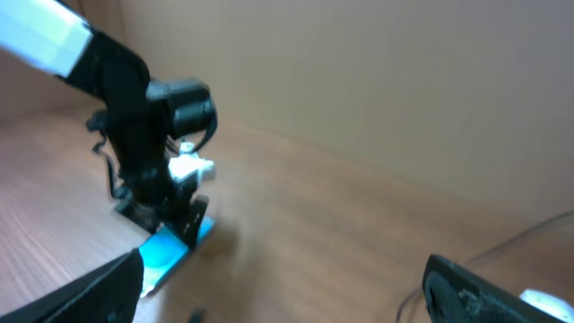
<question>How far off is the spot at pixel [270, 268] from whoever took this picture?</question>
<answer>40.9 centimeters.</answer>
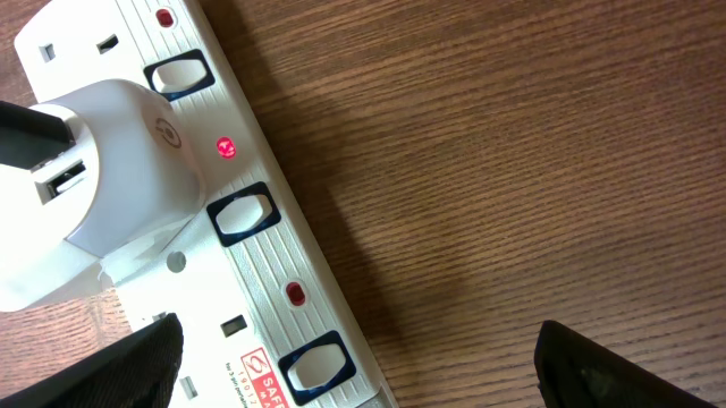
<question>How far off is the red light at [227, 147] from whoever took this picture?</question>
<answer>12.2 centimeters.</answer>
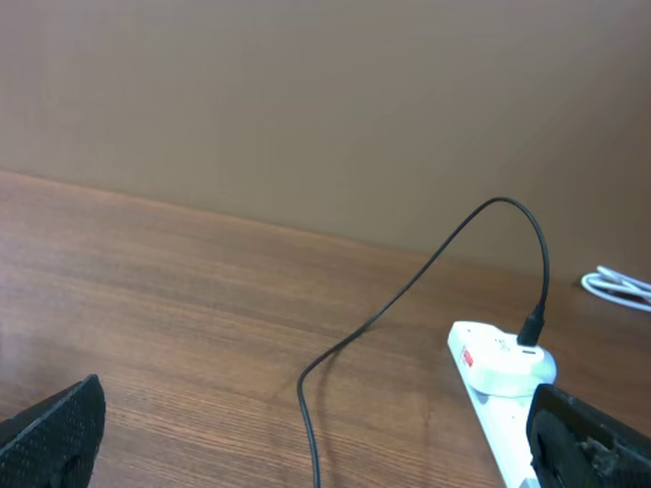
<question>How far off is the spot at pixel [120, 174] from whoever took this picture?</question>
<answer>64.1 centimeters.</answer>
